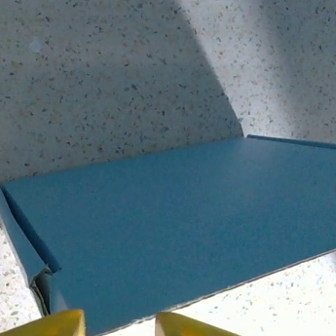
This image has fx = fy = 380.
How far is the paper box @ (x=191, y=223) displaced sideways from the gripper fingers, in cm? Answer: My estimate is 2.9 centimeters right.
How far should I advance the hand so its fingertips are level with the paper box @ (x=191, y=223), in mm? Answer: Something like 64 millimeters.
